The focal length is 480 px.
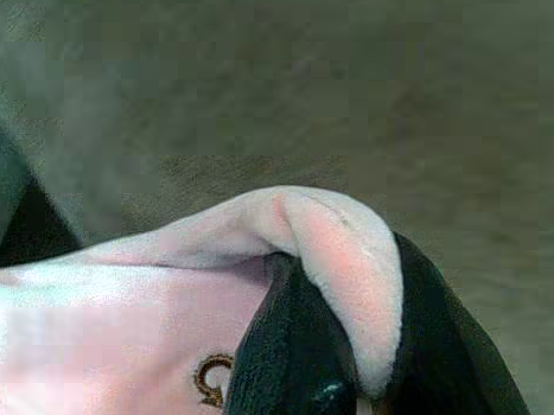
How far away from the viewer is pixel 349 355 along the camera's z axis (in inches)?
2.53

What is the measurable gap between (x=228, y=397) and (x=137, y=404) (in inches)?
1.98

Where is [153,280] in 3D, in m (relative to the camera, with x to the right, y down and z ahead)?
(-0.029, 0.017, 0.114)

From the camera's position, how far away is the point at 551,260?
4.55 inches

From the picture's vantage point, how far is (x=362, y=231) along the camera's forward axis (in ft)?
0.238

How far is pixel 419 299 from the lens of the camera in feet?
0.216

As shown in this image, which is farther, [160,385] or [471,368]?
[160,385]

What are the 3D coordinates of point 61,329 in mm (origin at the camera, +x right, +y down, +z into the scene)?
(-50, 28, 115)

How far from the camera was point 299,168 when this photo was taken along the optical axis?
130mm

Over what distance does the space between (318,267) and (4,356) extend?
0.086m

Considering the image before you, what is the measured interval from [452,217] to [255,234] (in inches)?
2.30

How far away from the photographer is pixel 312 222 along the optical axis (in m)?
0.077

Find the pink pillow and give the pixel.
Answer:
(110, 402)

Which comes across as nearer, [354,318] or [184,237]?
[354,318]

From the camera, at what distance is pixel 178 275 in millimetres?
113

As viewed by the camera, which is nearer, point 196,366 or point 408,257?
point 408,257

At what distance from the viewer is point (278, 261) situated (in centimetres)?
8.2
